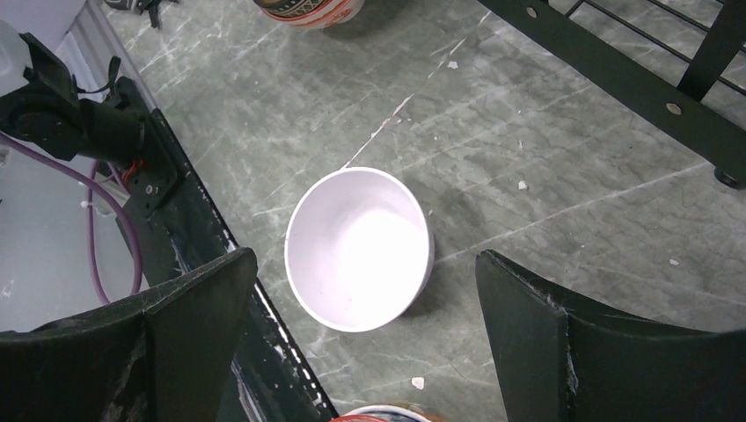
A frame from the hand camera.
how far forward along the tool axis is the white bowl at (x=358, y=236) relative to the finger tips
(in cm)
10.0 cm

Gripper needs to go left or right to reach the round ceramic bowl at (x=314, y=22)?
left

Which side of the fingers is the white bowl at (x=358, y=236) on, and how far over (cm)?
1.2 cm left

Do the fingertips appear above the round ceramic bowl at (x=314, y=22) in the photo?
no

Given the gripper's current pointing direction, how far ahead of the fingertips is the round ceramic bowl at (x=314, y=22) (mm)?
232 mm

